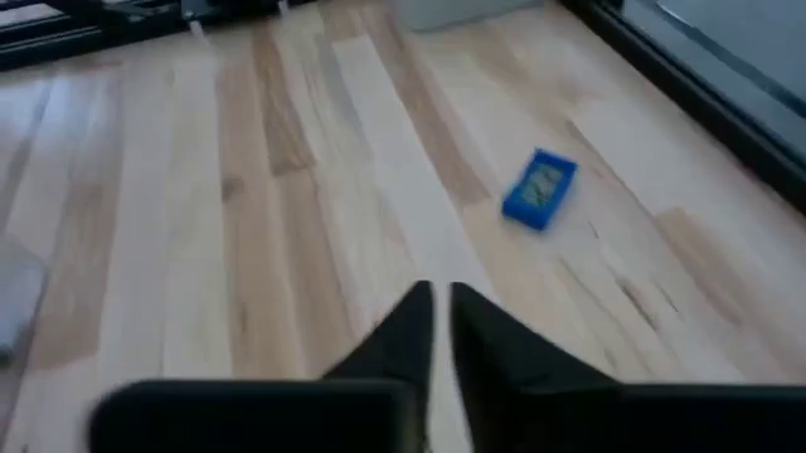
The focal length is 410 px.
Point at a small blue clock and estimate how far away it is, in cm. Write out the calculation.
Pixel: (533, 200)
Edge pixels: (521, 179), (560, 199)
Apparent size = √((560 − 521)² + (199 − 179)²) = 44 px
True size ≈ 3.2 cm
Distance from the camera = focal length × true size ÷ apparent size = 410 × 3.2 ÷ 44 = 29.8 cm
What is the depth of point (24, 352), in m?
0.270
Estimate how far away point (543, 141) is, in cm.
34.7
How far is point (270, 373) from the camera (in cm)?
25.0
